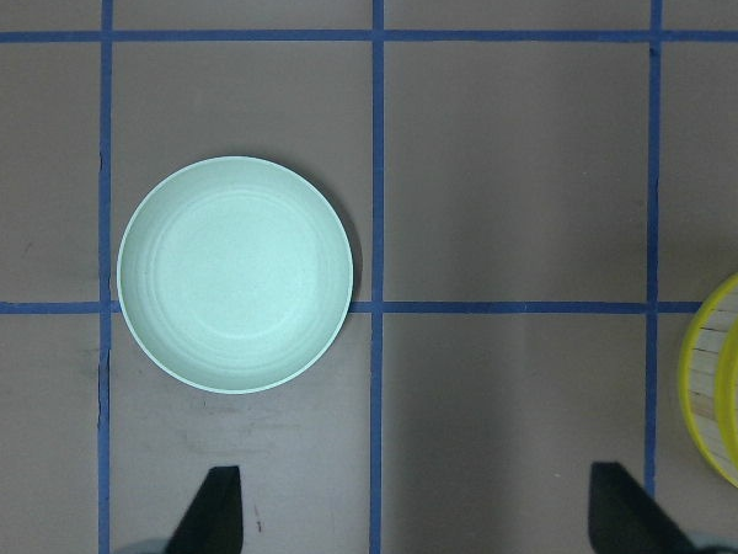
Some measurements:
distance from camera to pixel (571, 163) (inches)? A rough figure will do.
It's 20 inches away.
Would you say pixel (229, 42) lies more than 30 inches from where the camera is? Reply YES or NO.
NO.
Measure pixel (709, 59) to pixel (571, 163), straight line. Give it in inches. A rough figure will do.
Around 6 inches.
